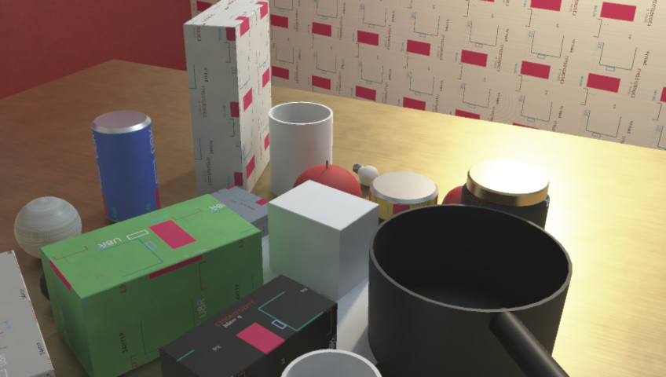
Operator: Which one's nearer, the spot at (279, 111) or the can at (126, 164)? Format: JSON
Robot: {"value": "can at (126, 164)"}
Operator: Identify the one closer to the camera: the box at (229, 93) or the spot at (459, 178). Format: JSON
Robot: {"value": "box at (229, 93)"}
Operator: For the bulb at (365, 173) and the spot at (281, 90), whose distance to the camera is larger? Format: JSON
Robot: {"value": "spot at (281, 90)"}
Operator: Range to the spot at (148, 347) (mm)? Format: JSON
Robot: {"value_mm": 568}
